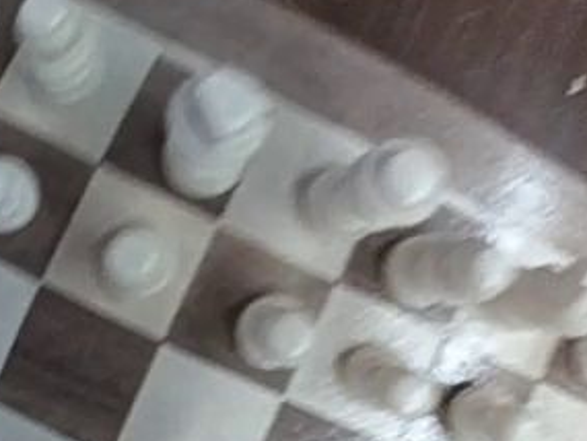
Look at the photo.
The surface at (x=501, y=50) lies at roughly 203 millimeters from the camera.
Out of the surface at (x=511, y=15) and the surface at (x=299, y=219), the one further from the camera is the surface at (x=511, y=15).
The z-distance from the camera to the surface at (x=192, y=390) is 153 millimeters.
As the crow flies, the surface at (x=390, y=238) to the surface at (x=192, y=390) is 59 millimeters.
